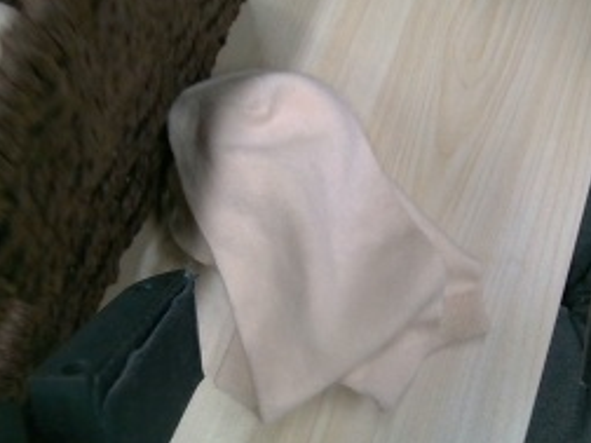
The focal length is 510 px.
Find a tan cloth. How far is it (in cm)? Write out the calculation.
Location: (355, 284)
Edge pixels: (277, 74), (367, 392)
Size in the image = √((367 - 277)² + (392 - 74)²) = 330 px
True size ≈ 12.9 cm
Distance = focal length · true size / size in the image = 510 · 12.9 / 330 = 19.9 cm
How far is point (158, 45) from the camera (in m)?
0.145
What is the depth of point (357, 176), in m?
0.213
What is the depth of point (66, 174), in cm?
11.7
